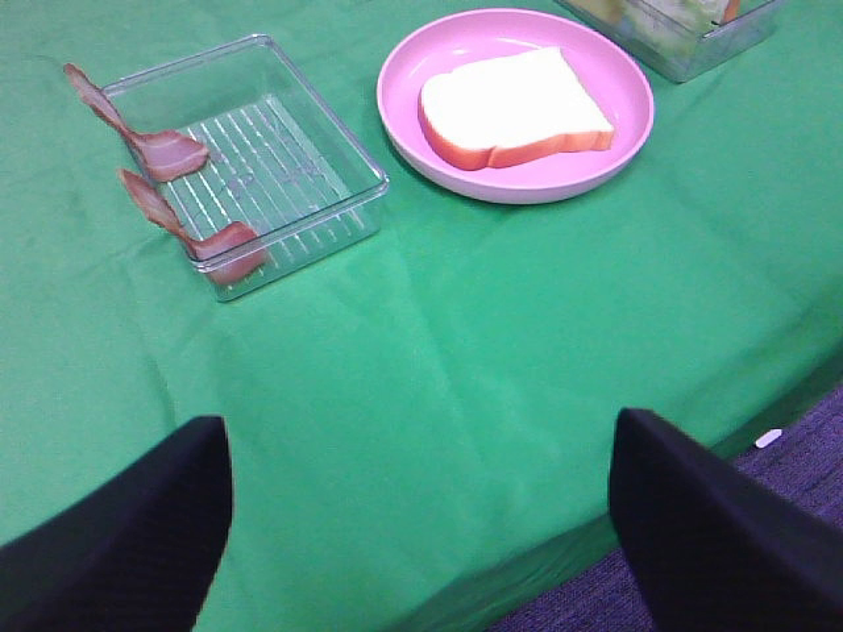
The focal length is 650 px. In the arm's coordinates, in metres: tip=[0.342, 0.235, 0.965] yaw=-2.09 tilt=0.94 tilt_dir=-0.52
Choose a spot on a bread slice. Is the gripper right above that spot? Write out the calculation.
Bread slice: pixel (519, 108)
Spot straight below the gripper: (405, 618)
Error right in the image ≈ 0.082 m
Error up in the image ≈ 0.344 m
Image right, in the arm's axes = (cos(yaw), sin(yaw)) = (cos(-2.09), sin(-2.09)) = (-0.496, -0.868)
Image up, in the arm's axes = (-sin(yaw), cos(yaw)) = (0.868, -0.496)
Move = error right * image right + error up * image up = 0.082 * (-0.496, -0.868) + 0.344 * (0.868, -0.496) = (0.258, -0.242) m
Target = tip + move = (0.342, 0.235) + (0.258, -0.242) = (0.600, -0.007) m
Distance to move = sqrt(0.258^2 + (-0.242)^2) = 0.354 m
Lined up (within 0.02 m)? 0.354 >= 0.02, so no
